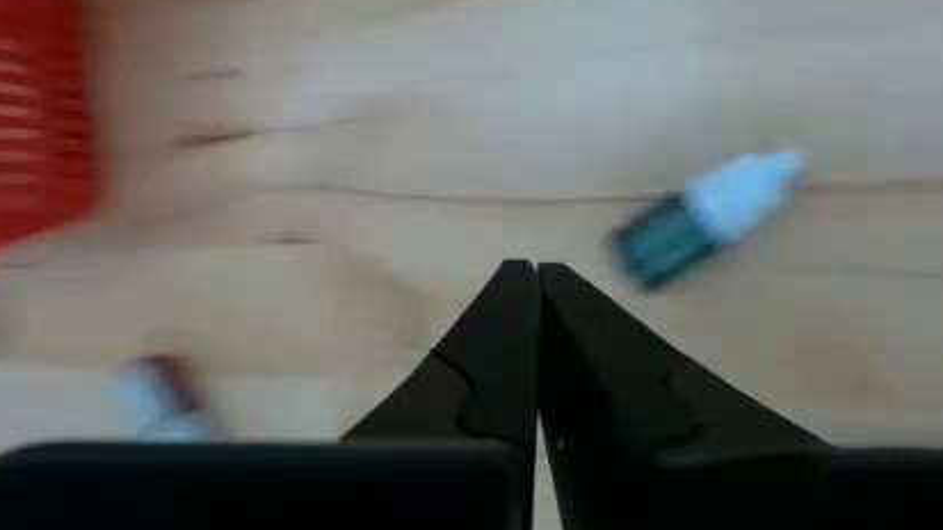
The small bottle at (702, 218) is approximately 2cm in width.
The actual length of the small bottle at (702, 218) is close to 5cm.
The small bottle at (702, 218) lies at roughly 17cm from the camera.
